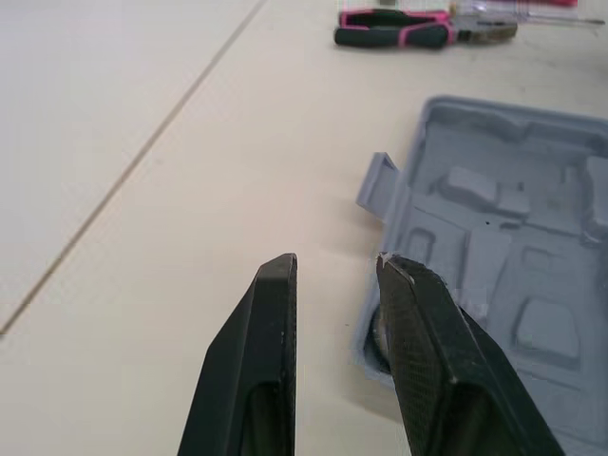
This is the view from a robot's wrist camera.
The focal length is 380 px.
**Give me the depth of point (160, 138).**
approx. 11.2 inches

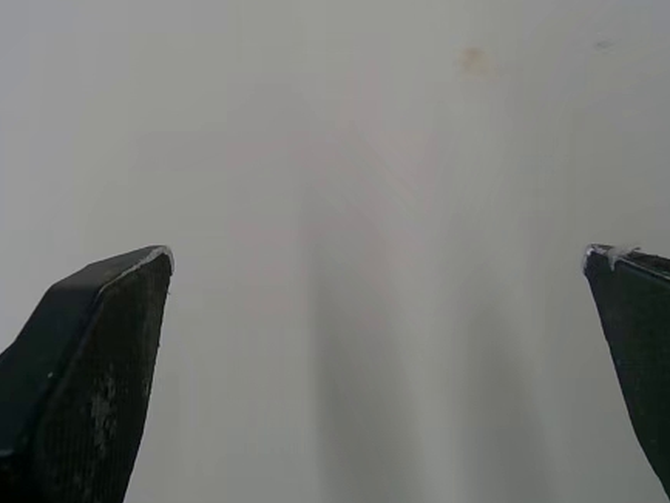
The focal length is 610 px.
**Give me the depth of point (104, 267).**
approx. 3.4 inches

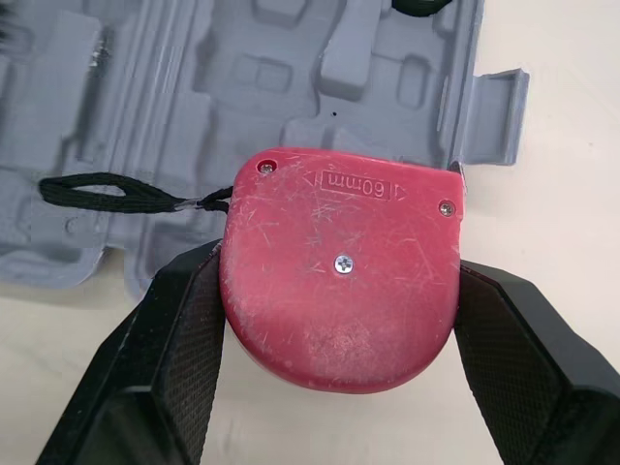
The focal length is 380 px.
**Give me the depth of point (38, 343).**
approx. 6.0 inches

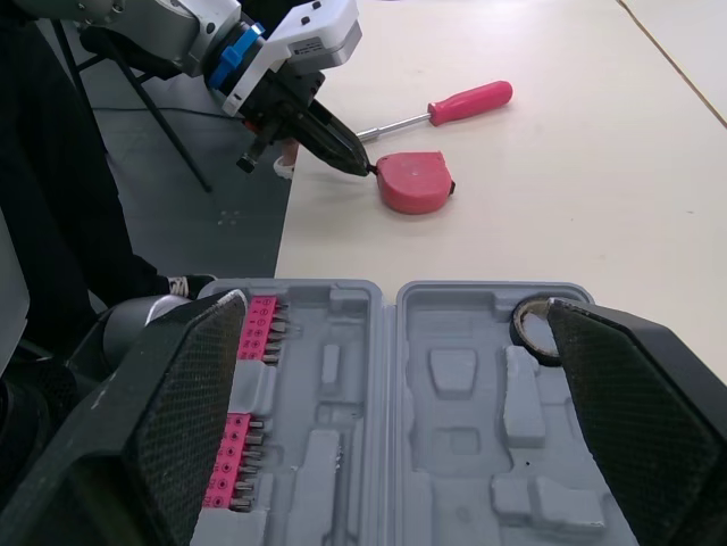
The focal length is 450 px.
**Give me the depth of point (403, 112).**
approx. 17.6 inches

